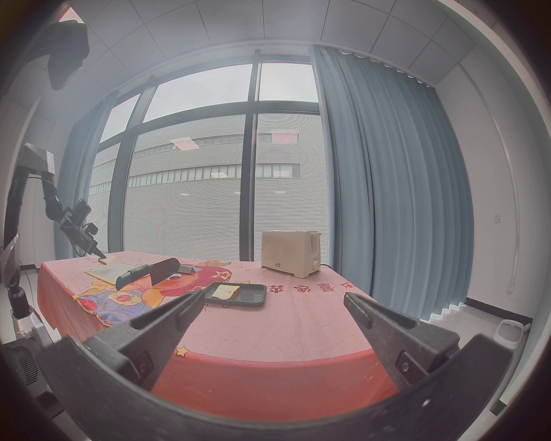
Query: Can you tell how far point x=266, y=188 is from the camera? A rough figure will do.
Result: 1103 mm
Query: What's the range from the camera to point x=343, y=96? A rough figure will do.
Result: 860 mm
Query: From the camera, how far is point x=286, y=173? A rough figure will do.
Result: 1103 mm
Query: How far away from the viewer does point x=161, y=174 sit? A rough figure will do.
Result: 1154 mm
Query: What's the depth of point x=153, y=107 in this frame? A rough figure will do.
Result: 1237 mm
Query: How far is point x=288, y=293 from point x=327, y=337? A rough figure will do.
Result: 187 mm
